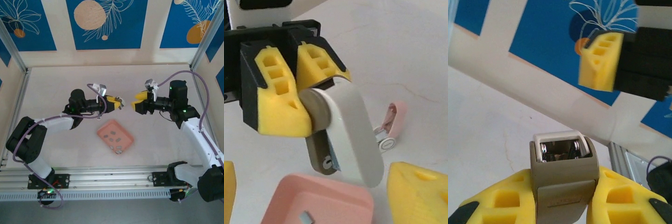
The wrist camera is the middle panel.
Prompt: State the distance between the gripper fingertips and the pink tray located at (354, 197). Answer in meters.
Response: 0.280m

